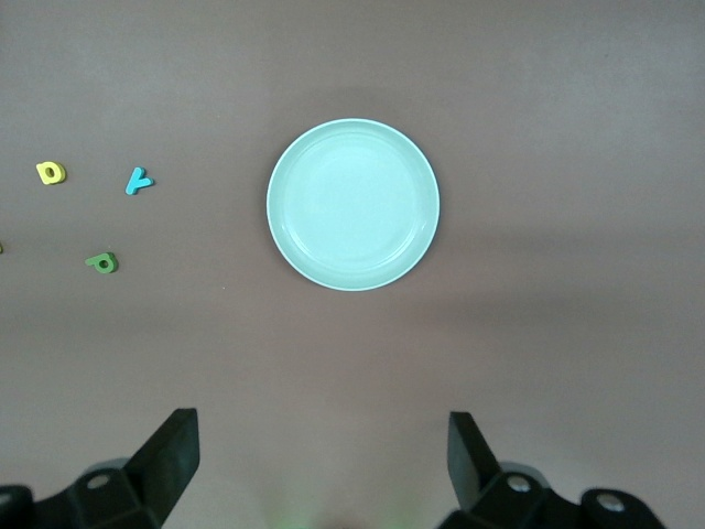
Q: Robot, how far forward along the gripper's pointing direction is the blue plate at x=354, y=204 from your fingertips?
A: 0.356 m.
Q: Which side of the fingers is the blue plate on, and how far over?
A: Approximately 0.013 m to the right.
